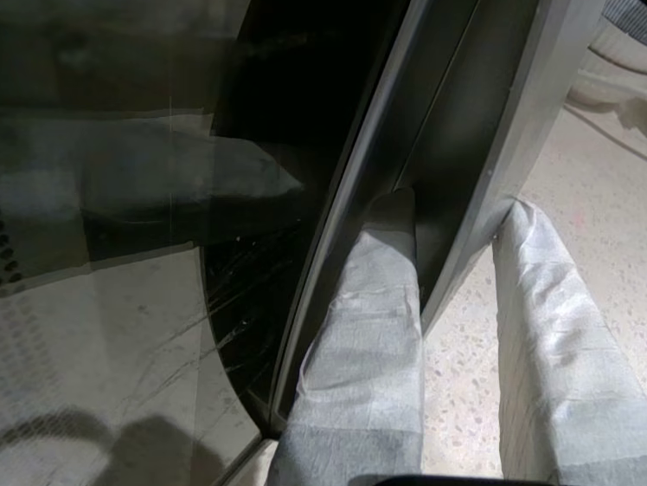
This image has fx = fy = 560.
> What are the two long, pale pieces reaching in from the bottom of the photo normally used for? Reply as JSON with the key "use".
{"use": "gripping and holding objects"}
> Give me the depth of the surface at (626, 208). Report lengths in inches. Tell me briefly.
From the lens, the surface at (626, 208) is about 16.3 inches away.
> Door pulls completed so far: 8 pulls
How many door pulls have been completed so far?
8 door pulls have been completed so far.
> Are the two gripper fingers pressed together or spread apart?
The two gripper fingers are spread apart.
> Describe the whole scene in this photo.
Two gripper fingers covered in wrinkled, greyish-white material reach in from the bottom, beside the metal edge of a dark, glossy panel. The panel fills the left side and shows reflections and some scratch-like marks. A pale speckled surface can be seen on the right.
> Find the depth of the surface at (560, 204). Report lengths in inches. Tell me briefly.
The distance from the camera to the surface at (560, 204) is 15.6 inches.
